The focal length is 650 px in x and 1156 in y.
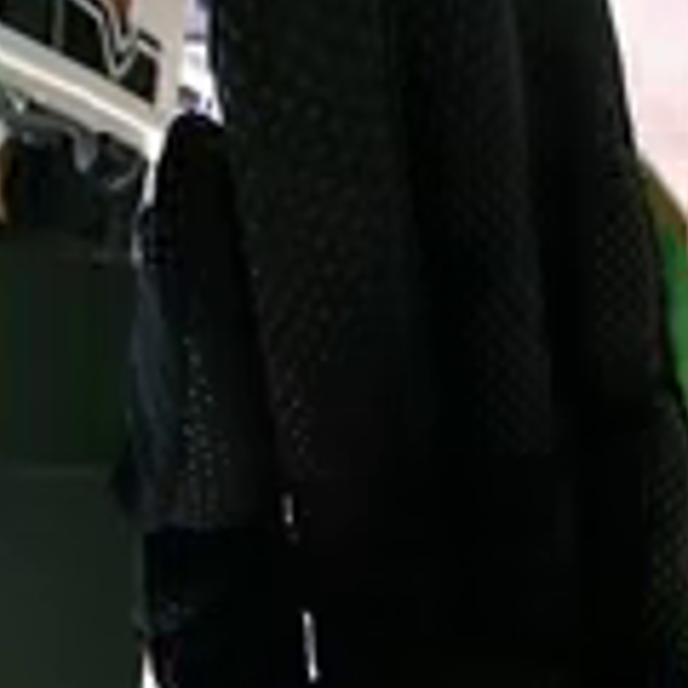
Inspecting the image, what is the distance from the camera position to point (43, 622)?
0.833 metres

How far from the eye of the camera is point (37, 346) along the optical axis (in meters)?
0.807

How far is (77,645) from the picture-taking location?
86.7cm

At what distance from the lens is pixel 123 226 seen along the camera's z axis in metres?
0.919

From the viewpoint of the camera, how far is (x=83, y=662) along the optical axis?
875 mm

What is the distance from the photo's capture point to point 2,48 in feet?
1.933
